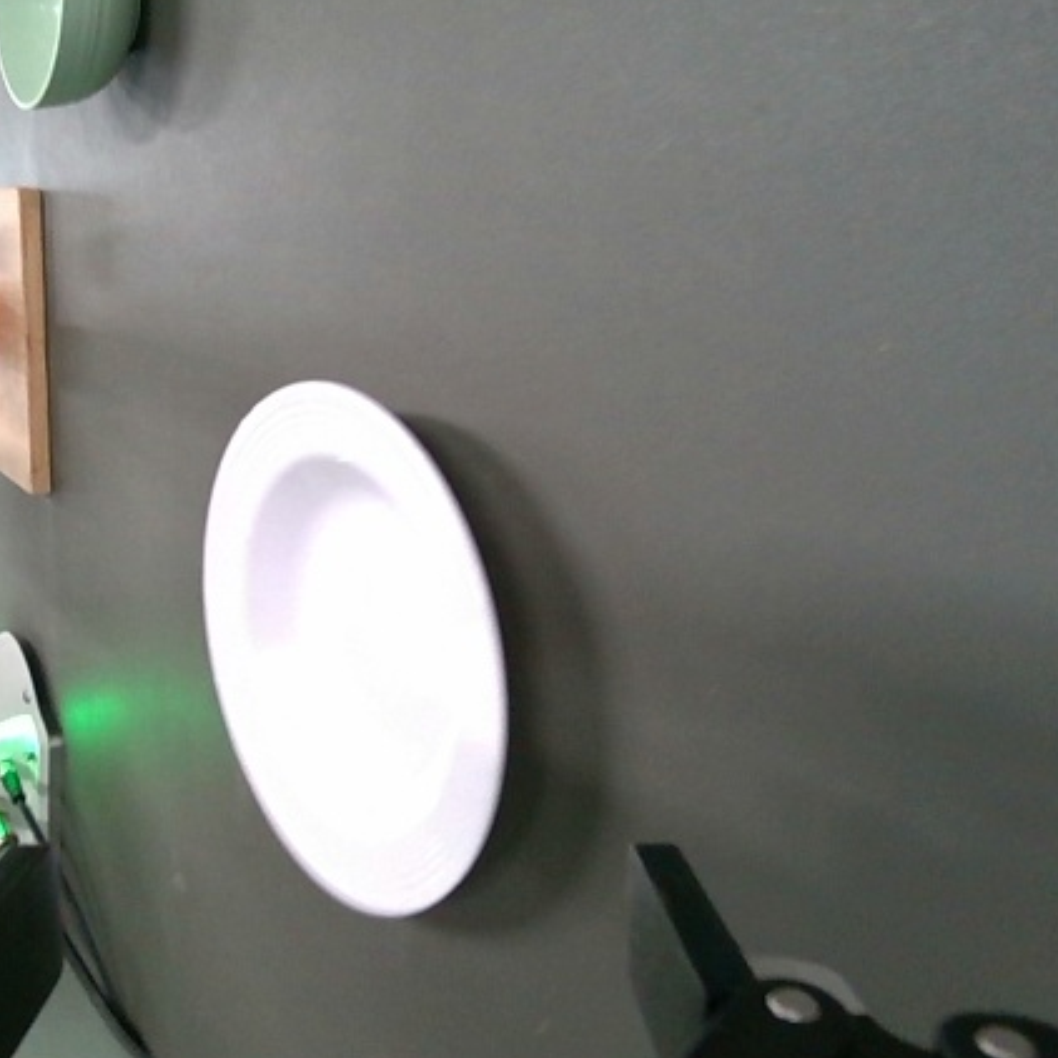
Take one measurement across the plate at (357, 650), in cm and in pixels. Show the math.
Real span ≈ 21.0 cm
Opposite edges: (306, 381), (403, 914)
Span in pixels = √((403 − 306)² + (914 − 381)²) = 542 px
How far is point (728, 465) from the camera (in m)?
0.275
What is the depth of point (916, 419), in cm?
23.1
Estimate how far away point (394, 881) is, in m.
0.376
